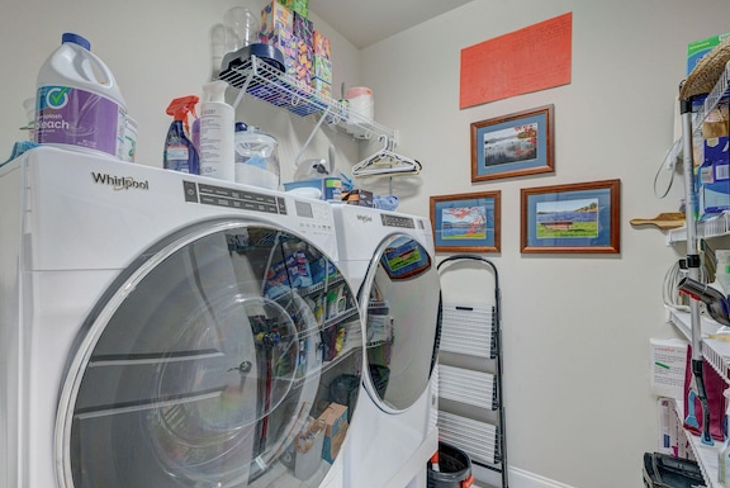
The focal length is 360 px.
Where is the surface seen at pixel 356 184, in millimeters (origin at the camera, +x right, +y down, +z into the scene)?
(-59, -398, 2407)

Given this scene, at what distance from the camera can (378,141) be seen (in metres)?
2.38

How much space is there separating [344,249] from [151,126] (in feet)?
3.00

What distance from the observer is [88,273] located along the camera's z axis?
514 mm

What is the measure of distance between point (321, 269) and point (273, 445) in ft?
1.40

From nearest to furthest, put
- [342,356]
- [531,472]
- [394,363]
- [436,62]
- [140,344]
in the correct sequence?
[140,344]
[342,356]
[394,363]
[531,472]
[436,62]

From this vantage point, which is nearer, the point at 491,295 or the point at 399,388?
the point at 399,388

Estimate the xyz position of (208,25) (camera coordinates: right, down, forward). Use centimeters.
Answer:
(-67, -93, 152)

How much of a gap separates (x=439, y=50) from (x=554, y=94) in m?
0.73

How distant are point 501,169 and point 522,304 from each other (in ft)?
2.35

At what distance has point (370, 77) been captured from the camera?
7.97 feet

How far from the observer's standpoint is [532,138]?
1850 mm

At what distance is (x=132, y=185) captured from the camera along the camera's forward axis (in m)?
0.59

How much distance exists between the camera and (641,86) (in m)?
1.61

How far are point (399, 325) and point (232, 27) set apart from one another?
1.48 meters

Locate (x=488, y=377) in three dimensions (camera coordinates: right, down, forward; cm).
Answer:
(64, 69, 185)

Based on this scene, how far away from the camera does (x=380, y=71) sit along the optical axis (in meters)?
2.38

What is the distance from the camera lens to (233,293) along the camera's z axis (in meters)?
0.73

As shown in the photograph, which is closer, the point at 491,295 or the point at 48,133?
the point at 48,133

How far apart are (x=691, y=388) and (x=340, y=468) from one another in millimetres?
1297

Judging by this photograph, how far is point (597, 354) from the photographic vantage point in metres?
1.67

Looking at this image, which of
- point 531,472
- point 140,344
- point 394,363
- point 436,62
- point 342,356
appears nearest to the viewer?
point 140,344

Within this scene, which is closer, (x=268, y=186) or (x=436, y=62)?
(x=268, y=186)
